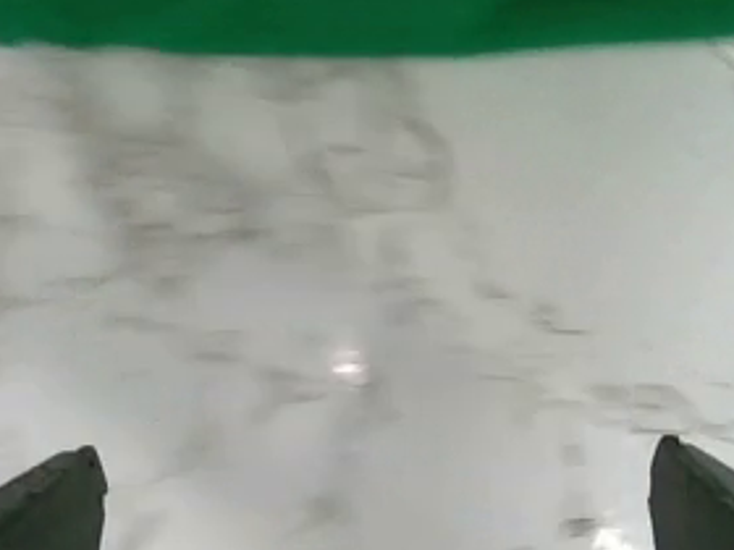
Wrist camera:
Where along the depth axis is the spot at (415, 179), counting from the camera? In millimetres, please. About 213 millimetres.
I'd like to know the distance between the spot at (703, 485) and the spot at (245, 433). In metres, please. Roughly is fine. About 0.12 metres.
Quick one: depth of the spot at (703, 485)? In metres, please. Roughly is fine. About 0.12 metres.
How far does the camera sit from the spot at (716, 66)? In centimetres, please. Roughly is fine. About 20 centimetres.
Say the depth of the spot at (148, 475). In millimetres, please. About 225 millimetres.
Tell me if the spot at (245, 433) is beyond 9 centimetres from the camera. Yep.
